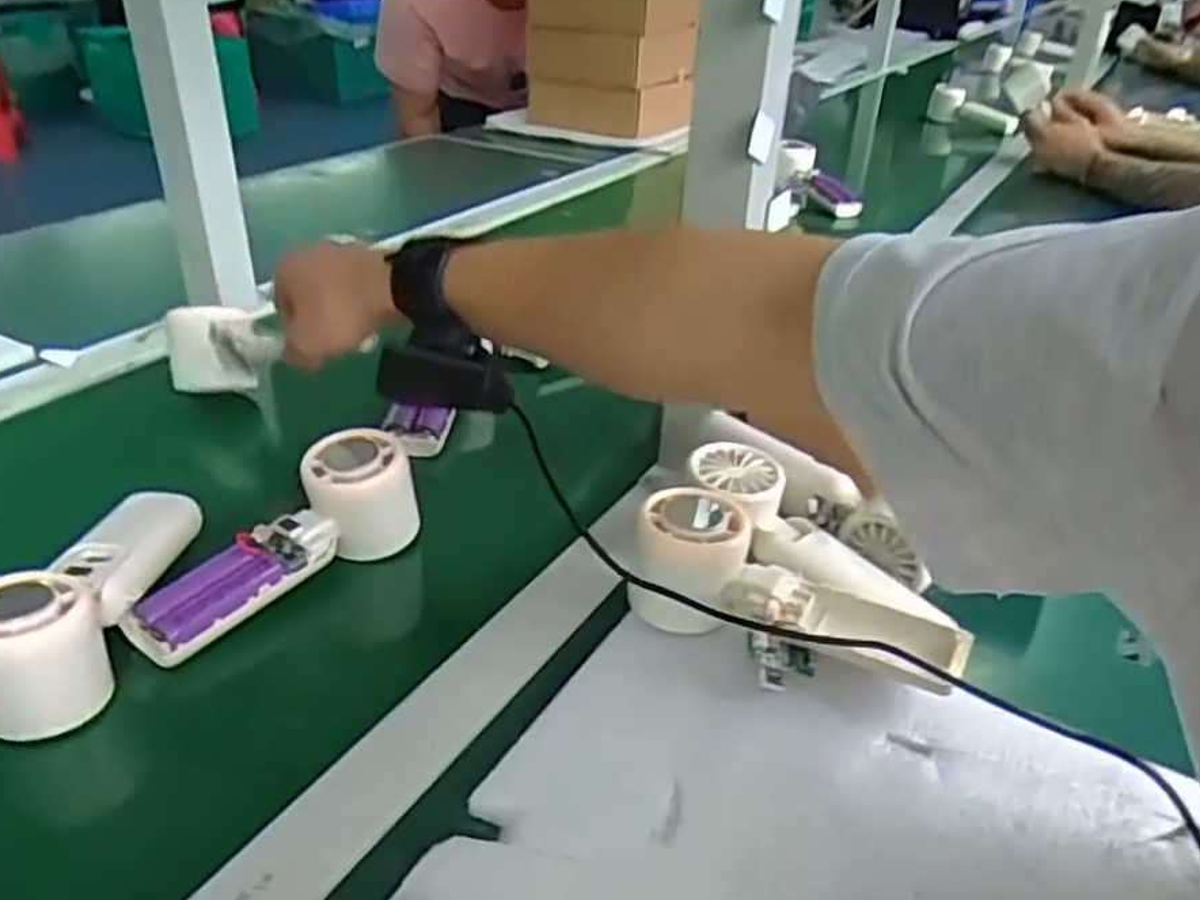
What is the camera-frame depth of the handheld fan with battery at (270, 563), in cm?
49.1
